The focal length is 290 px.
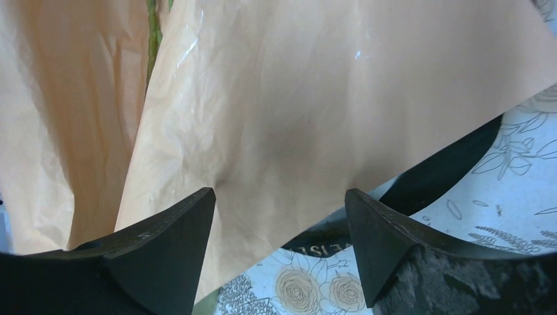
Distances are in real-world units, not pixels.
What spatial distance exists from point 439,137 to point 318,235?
0.103 metres

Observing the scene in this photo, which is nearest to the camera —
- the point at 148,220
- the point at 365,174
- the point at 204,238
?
the point at 148,220

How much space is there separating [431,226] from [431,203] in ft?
0.047

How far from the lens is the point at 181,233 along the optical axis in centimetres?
10.4

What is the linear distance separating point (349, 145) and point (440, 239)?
0.260ft

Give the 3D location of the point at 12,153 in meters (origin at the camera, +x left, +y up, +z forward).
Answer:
(0.188, 0.005, 0.197)

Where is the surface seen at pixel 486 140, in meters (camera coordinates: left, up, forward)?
(-0.111, 0.011, 0.152)

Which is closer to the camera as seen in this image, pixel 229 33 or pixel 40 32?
pixel 229 33

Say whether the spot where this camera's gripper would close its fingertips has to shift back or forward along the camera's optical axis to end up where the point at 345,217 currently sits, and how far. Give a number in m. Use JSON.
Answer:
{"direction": "forward", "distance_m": 0.045}

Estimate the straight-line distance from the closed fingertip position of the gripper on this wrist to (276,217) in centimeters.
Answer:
2.1

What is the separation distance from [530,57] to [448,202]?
0.084m

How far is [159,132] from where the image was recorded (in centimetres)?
15.2

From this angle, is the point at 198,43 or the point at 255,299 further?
the point at 255,299

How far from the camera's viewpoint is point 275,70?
0.490ft

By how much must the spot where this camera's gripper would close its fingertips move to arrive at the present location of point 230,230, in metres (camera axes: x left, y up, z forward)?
(0.029, -0.022, 0.016)

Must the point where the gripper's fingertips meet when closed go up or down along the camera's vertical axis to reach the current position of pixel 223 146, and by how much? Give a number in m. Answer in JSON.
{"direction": "up", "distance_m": 0.026}

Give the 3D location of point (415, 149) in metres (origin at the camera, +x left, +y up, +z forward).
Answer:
(-0.071, 0.006, 0.149)

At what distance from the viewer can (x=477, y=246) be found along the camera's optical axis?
2.98 inches

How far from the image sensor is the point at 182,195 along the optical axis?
6.24 inches

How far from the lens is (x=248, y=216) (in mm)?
164

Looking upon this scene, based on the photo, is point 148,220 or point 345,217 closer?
point 148,220

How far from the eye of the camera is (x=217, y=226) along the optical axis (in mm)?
164

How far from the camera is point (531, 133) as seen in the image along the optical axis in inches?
5.76

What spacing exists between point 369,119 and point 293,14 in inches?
2.61

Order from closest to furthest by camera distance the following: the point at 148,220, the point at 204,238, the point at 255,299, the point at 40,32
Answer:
the point at 148,220 → the point at 204,238 → the point at 40,32 → the point at 255,299

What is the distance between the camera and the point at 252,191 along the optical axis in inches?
6.36

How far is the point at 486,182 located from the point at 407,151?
51mm
